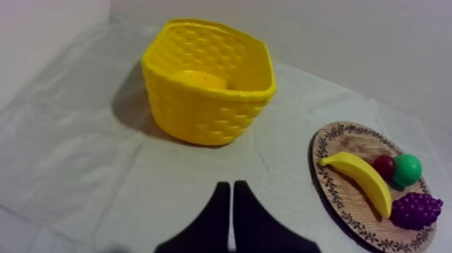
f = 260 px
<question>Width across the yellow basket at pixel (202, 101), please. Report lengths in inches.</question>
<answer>6.8 inches, roughly.</answer>
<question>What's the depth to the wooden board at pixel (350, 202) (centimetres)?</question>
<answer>Roughly 36.5 centimetres from the viewpoint.</answer>
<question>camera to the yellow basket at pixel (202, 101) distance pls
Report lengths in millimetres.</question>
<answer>About 314 millimetres from the camera.</answer>
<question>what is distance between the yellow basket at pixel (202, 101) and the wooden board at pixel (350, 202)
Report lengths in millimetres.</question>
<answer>It's about 274 millimetres.</answer>
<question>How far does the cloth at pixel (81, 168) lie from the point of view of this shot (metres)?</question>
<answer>About 0.304 metres.</answer>
